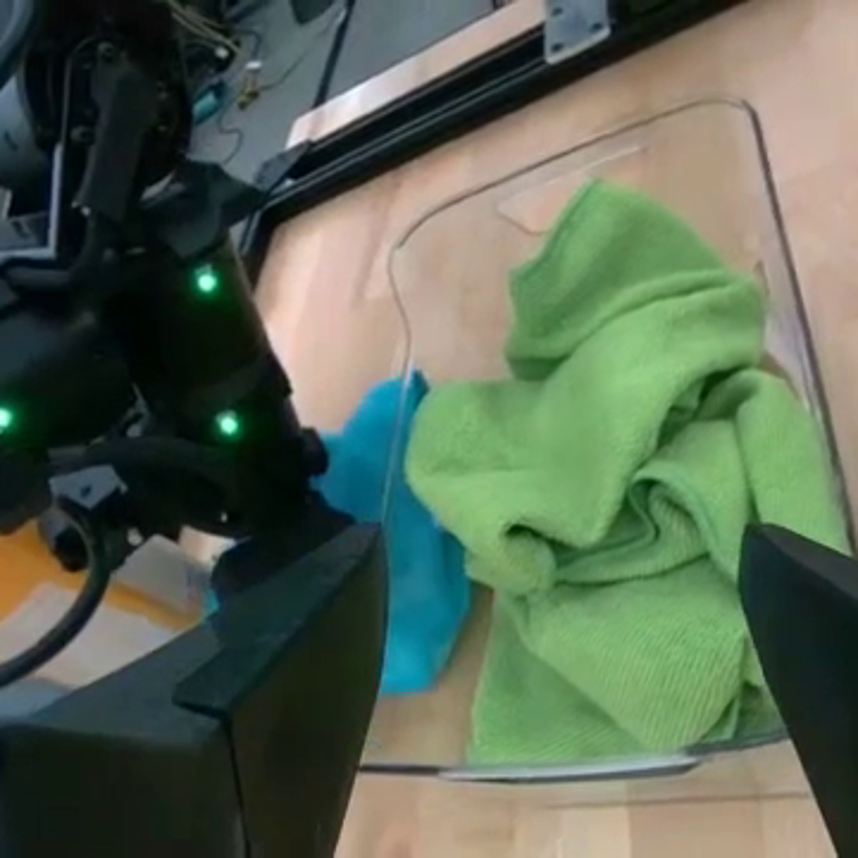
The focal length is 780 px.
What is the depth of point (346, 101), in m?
0.768
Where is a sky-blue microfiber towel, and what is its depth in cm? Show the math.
Pixel: (365, 449)
Edges: (364, 398), (427, 689)
Size in the image = sqrt((427 - 364)^2 + (689 - 398)^2) = 298 px
Actual size ≈ 15.3 cm
Depth = focal length * actual size / size in the image = 780 * 15.3 / 298 = 40.0 cm
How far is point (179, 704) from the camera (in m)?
0.061
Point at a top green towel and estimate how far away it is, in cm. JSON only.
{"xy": [599, 465], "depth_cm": 27.5}
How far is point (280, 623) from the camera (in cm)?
7.5
